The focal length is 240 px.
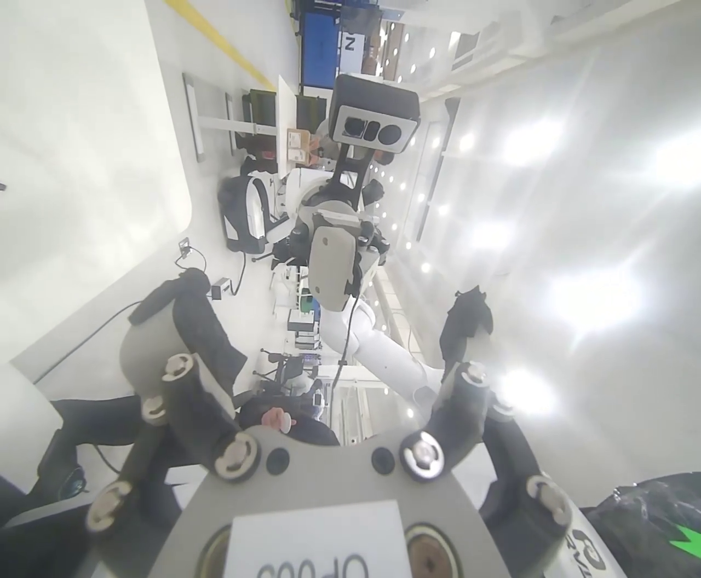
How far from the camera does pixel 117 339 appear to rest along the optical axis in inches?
44.94

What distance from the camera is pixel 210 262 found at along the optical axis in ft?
6.659

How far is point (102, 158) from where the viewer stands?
0.294 meters

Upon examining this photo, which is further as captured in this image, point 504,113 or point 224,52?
point 504,113

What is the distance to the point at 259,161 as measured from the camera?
2679 millimetres

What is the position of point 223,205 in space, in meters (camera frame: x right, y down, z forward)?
(-0.995, -0.712, 2.130)

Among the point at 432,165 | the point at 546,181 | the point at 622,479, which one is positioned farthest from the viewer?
the point at 432,165

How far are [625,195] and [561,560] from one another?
4533mm

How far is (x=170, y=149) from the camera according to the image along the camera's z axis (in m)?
0.420

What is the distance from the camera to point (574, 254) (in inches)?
134.16

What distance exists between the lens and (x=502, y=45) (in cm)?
386.8

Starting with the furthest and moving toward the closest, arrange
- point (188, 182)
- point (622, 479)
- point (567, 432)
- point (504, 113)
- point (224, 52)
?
point (504, 113) → point (567, 432) → point (622, 479) → point (224, 52) → point (188, 182)

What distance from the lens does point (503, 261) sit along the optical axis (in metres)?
4.201

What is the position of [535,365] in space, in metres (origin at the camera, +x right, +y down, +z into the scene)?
(3.043, 1.197, 3.744)

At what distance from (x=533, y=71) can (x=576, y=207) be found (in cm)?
235.7

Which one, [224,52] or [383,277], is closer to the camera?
[224,52]

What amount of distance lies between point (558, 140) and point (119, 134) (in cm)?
519.5

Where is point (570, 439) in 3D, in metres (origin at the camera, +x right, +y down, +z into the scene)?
(3.166, 2.064, 3.317)

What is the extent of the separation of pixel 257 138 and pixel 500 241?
4.105 metres

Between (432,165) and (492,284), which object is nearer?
(492,284)

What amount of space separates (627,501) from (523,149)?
16.625 ft

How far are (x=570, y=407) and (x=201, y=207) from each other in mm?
5012

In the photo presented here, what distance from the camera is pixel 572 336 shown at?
3.386 m
